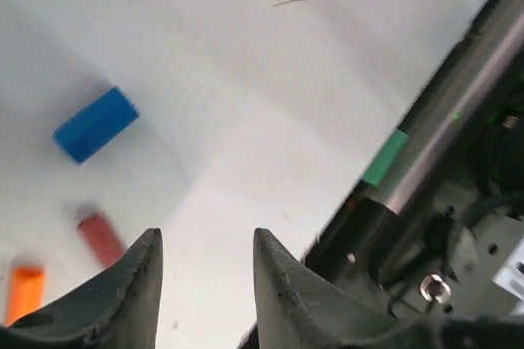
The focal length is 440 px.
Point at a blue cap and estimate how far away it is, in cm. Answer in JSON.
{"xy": [91, 128], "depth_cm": 16.3}
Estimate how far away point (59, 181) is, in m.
0.17
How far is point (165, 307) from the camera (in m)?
0.20
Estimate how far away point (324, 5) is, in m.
0.19
